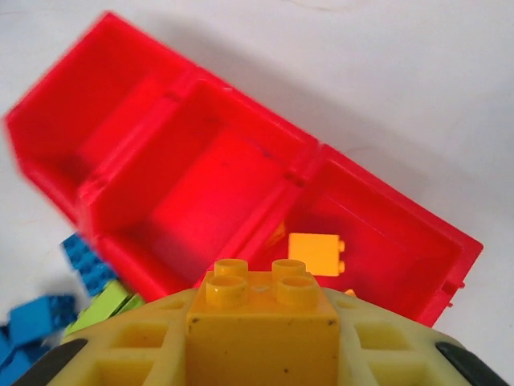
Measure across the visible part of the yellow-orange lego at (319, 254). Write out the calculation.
Actual size ≈ 3.9 cm
Opposite edges: (288, 253), (338, 255)
Size in pixels = sqrt((338 - 288)^2 + (255 - 253)^2) = 50 px
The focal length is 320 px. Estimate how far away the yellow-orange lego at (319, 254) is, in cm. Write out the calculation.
Distance from the camera = focal length * actual size / size in pixels = 320 * 3.9 / 50 = 25.0 cm
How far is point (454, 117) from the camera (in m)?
0.296
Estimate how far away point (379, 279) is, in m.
0.264
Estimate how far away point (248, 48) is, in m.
0.352
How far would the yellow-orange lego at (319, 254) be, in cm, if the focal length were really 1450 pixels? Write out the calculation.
Distance from the camera = focal length * actual size / size in pixels = 1450 * 3.9 / 50 = 113.1 cm
